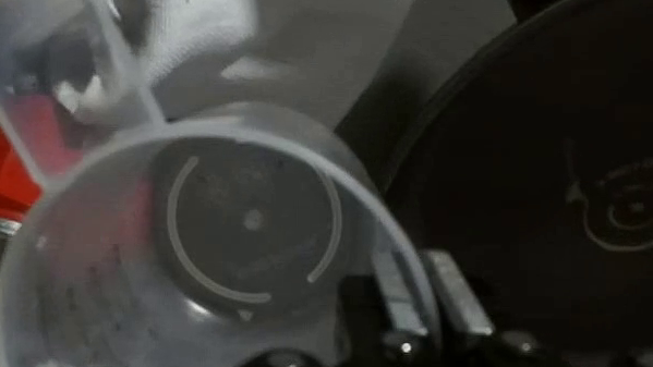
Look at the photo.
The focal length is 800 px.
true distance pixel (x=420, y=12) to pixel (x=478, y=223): 0.13 meters
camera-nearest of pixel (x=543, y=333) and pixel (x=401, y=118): pixel (x=401, y=118)
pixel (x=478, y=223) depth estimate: 0.45 meters
